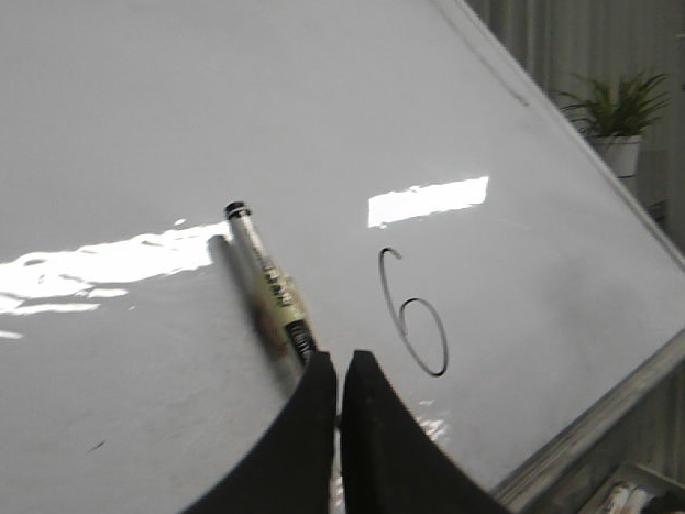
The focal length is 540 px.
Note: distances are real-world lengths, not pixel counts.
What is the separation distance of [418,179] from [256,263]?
0.644 feet

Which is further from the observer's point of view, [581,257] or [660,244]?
[660,244]

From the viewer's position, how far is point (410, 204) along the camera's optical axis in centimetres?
42.3

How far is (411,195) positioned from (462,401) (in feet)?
0.54

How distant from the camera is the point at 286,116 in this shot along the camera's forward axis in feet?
1.34

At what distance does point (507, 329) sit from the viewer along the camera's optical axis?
0.40 meters

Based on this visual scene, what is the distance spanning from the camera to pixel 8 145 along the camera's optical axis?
286 millimetres

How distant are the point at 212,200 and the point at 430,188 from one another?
0.19 metres

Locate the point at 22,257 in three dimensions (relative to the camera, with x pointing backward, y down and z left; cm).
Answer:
(-26.0, 0.0, 15.2)

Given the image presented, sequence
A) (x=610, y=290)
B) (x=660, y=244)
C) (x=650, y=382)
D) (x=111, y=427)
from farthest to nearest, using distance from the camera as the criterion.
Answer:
(x=660, y=244), (x=610, y=290), (x=650, y=382), (x=111, y=427)

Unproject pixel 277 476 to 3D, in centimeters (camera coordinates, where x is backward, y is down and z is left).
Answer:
(-7.1, 2.8, 0.8)

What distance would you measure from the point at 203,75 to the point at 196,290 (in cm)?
17.7

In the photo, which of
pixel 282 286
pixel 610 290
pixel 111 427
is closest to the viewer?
pixel 111 427

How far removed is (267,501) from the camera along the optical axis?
0.07m

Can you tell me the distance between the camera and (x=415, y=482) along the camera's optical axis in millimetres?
71

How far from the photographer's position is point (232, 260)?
316 millimetres

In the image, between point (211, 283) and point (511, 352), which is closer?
point (211, 283)

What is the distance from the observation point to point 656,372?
477 millimetres

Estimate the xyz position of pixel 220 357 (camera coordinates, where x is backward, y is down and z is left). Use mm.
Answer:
(-282, 51, 63)

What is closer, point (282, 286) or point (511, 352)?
point (282, 286)

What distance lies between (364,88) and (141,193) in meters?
0.25

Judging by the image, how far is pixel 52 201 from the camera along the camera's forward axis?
282mm

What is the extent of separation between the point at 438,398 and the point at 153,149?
0.23 meters
